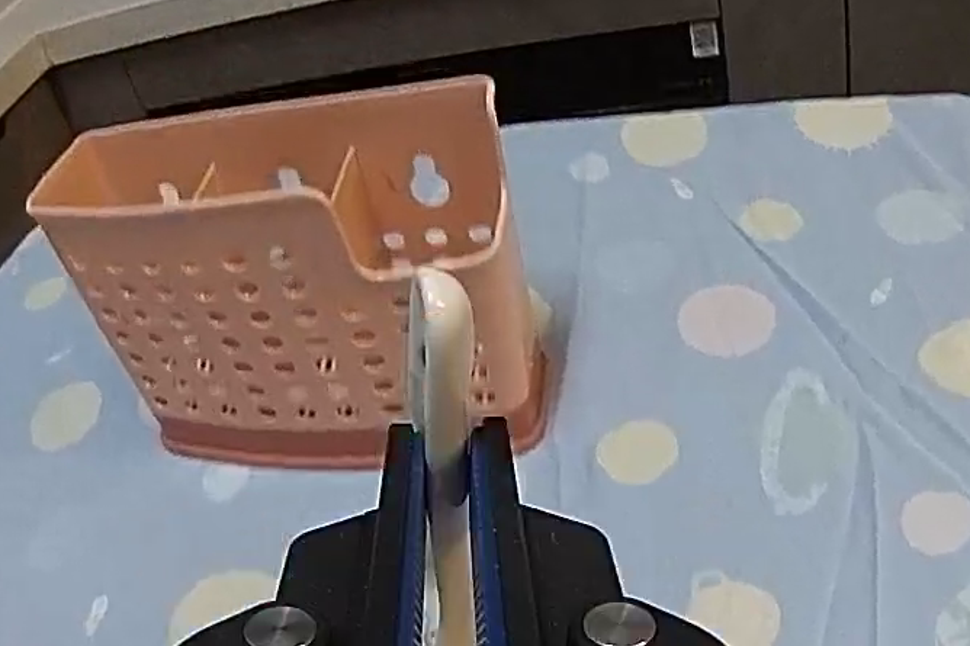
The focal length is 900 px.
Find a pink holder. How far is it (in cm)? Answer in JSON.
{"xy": [246, 254], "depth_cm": 31.9}
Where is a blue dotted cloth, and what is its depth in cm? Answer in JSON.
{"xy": [867, 418], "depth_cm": 33.9}
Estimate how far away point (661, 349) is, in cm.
40.0
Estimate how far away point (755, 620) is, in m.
0.283
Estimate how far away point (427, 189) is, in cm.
41.3
